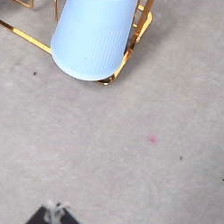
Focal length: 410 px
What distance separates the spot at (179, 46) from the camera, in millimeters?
I'd estimate 538 mm.
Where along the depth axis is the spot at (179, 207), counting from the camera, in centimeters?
About 45.0 cm from the camera.
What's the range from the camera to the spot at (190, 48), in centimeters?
54.0 cm.
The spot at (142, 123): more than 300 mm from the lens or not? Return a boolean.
true
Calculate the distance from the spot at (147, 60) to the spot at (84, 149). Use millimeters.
It comes to 144 mm.
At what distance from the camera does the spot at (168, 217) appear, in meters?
0.442 m.
